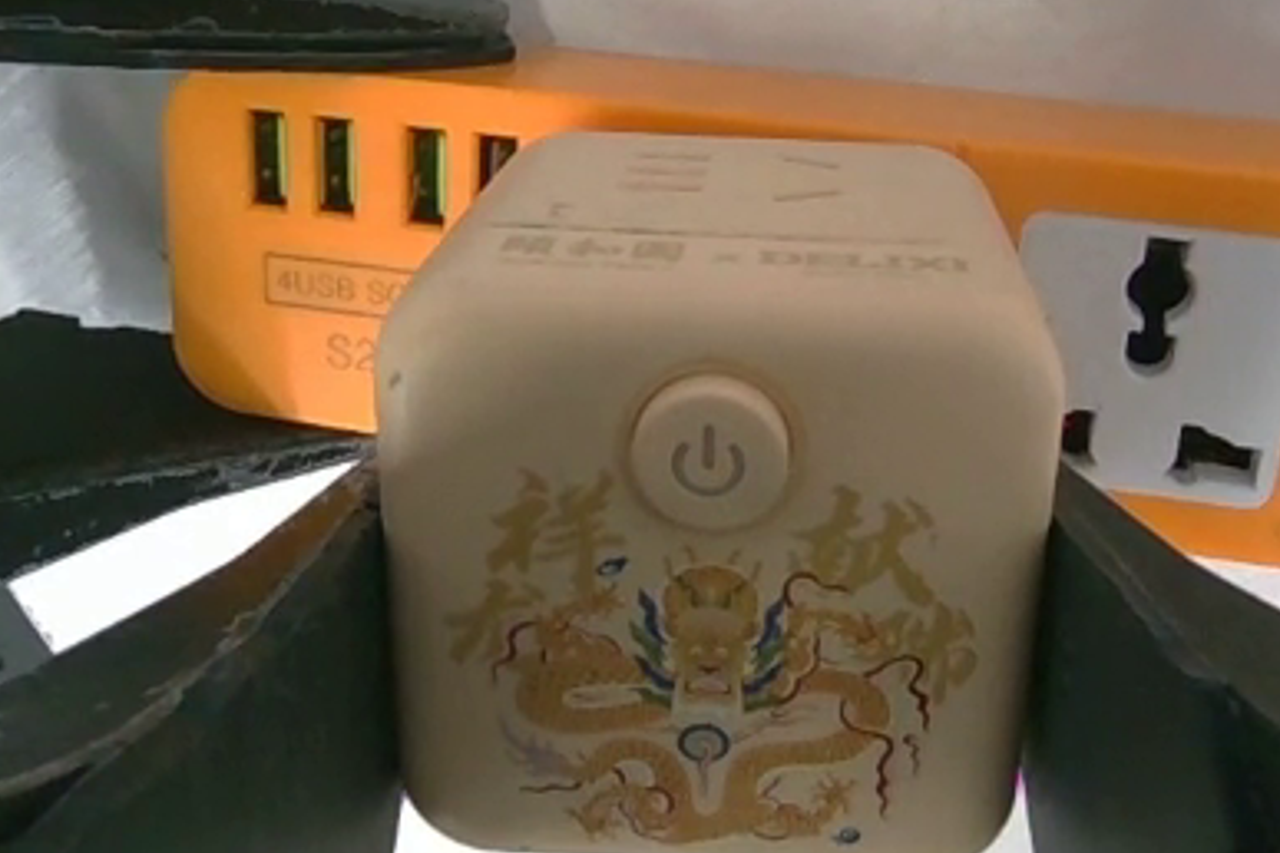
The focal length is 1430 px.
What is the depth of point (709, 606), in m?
0.113
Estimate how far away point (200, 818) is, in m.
0.080
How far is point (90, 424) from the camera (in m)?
0.187
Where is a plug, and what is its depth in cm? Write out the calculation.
Position in the image: (712, 464)
Edges: (382, 486), (1050, 515)
Size in pixels = √((1050 - 382)² + (515 - 486)²) = 669 px
Real size ≈ 5.3 cm
Distance = focal length × real size / size in pixels = 1430 × 5.3 / 669 = 11.3 cm
